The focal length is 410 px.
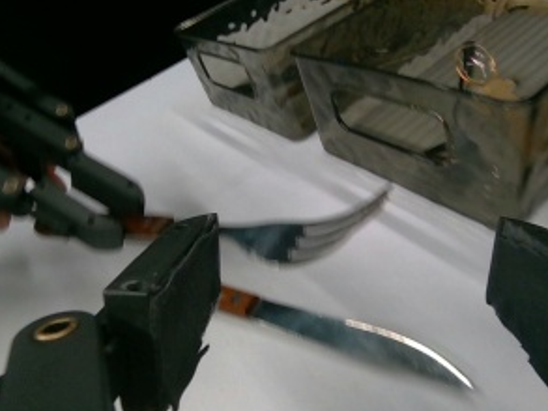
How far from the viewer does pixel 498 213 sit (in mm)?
189

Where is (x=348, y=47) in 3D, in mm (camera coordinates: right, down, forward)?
(53, -112, 284)

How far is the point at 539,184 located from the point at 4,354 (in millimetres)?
315

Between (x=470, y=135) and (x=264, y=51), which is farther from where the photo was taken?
(x=264, y=51)

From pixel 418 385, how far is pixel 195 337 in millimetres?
117

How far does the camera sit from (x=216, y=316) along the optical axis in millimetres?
221

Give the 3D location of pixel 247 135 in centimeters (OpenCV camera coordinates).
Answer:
(-2.1, -6.0, 35.3)

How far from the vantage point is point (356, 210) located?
0.789 ft

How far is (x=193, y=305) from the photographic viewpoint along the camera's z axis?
0.256ft

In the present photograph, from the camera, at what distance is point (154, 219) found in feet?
0.628

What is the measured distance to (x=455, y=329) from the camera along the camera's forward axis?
6.64 inches

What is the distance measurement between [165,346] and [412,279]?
15.4 centimetres

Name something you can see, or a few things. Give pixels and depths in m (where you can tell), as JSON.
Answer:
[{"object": "blurred fork", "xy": [311, 232]}, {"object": "knife", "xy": [348, 339], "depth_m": 0.183}]

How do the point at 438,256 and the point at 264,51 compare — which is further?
the point at 264,51

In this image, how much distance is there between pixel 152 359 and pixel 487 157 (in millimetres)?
164

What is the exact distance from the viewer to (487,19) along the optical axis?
1.166ft

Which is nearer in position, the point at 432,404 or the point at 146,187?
the point at 432,404

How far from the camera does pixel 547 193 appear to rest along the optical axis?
19.4 centimetres
